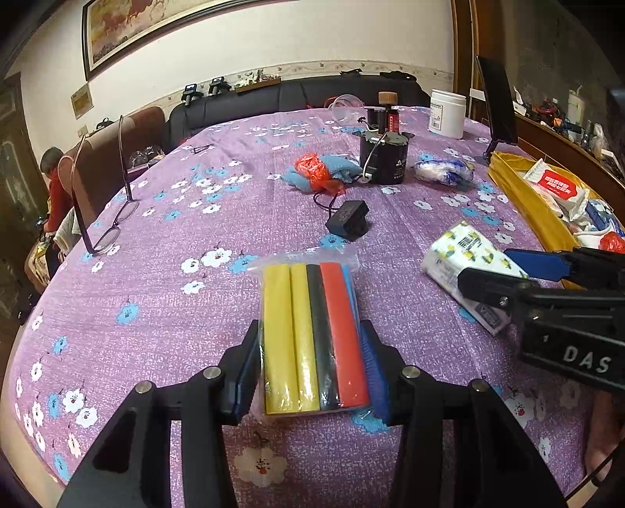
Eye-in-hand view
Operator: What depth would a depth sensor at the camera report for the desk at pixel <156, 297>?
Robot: Around 6.3 inches.
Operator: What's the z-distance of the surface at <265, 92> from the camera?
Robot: Around 48.4 inches.
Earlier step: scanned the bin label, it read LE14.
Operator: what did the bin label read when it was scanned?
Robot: LE14
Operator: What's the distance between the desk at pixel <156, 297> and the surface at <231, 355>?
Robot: Around 4.5 inches.
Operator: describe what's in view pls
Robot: A black gripper is at a clear packet of coloured strips on a table with a purple floral cloth, with assorted small items behind it and another gripper arm on the right.
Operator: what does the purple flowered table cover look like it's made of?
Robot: woven fabric
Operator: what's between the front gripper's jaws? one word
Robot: packet
